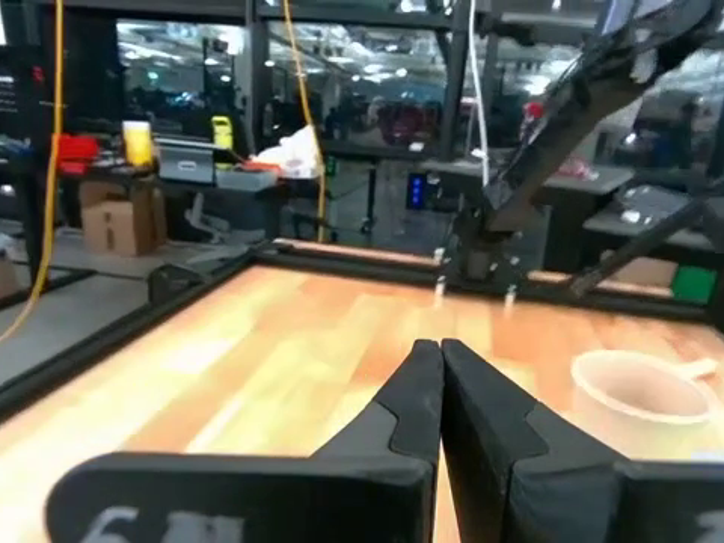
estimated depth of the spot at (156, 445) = 14.7 in.
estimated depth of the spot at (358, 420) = 2.7 in.
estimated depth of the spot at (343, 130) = 135.1 in.
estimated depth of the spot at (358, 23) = 128.7 in.
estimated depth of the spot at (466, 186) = 41.7 in.
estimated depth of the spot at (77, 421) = 15.6 in.
